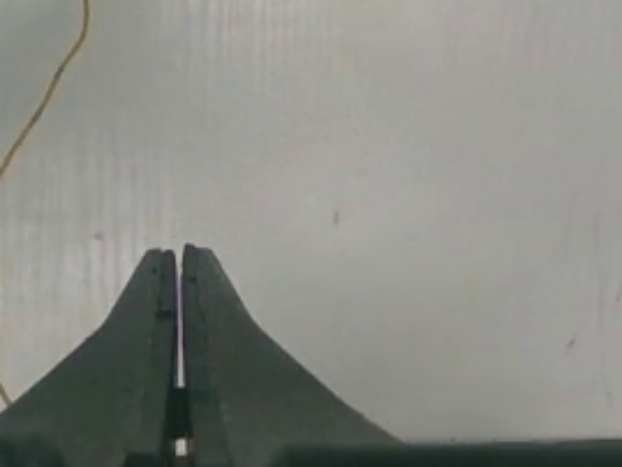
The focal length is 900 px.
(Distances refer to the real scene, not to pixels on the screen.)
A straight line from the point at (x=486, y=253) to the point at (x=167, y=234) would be 0.11 metres long.
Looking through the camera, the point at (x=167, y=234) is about 0.30 metres away.
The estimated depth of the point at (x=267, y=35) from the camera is 0.28 metres.
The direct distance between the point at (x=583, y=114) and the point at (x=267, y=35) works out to 0.11 metres.
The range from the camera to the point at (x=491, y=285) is 0.33 metres.
